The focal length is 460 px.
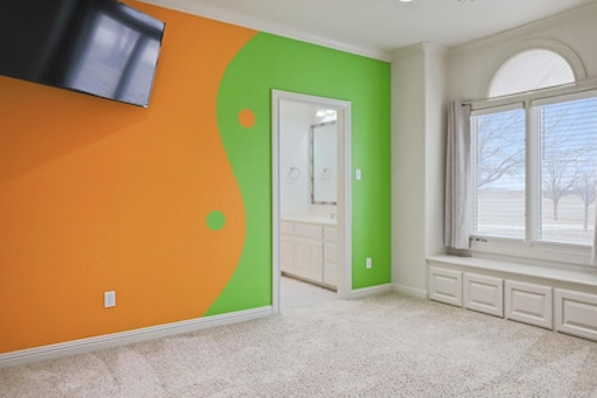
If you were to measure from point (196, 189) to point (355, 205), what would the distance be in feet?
5.98

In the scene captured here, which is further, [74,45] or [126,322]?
[126,322]

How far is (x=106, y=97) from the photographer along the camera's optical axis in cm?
323

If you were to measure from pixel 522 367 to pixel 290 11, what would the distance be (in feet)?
11.0

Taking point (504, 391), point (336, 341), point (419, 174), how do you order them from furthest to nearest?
point (419, 174) > point (336, 341) > point (504, 391)

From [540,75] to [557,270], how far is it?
1853 mm

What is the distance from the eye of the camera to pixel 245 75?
13.7 feet

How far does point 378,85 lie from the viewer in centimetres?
513

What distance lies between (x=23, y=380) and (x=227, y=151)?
2.20 meters

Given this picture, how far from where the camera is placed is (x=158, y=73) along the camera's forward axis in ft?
12.3

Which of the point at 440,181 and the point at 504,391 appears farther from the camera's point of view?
the point at 440,181

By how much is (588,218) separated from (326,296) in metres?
2.77

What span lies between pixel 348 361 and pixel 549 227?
7.86 ft

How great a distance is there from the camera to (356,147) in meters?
4.98

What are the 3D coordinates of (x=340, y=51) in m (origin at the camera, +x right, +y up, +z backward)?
(0.45, 1.57, -4.82)

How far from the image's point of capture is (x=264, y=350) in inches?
136

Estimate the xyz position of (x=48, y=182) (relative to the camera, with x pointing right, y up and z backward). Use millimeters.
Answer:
(-1739, 116, -3361)

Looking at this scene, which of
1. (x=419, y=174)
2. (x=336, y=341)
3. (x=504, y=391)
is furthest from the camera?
(x=419, y=174)

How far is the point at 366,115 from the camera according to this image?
16.5ft

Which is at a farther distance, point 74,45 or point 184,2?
point 184,2

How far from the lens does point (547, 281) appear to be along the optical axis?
3730mm

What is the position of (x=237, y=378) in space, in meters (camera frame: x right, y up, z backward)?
(-0.38, -1.15, -2.98)

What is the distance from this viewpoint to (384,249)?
206 inches
